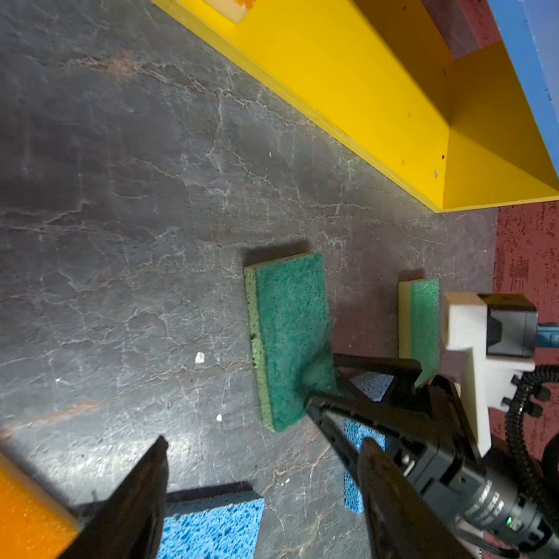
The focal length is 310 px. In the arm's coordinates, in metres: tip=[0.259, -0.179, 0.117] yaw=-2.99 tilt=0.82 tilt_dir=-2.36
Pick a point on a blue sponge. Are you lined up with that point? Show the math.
Blue sponge: pixel (212, 527)
Going straight down, the gripper lands at: (132, 371)
Error right in the image ≈ 0.044 m
Error up in the image ≈ -0.098 m
Image right, in the arm's axes = (cos(yaw), sin(yaw)) = (cos(-2.99), sin(-2.99)) = (-0.989, -0.151)
Image up, in the arm's axes = (-sin(yaw), cos(yaw)) = (0.151, -0.989)
Move = error right × image right + error up × image up = 0.044 × (-0.989, -0.151) + (-0.098) × (0.151, -0.989) = (-0.058, 0.090) m
New position = tip + move = (0.259, -0.179) + (-0.058, 0.090) = (0.201, -0.089) m
Distance to move = √((-0.058)² + 0.090²) = 0.107 m
Lined up (within 0.02 m)? 0.107 ≥ 0.02, so no
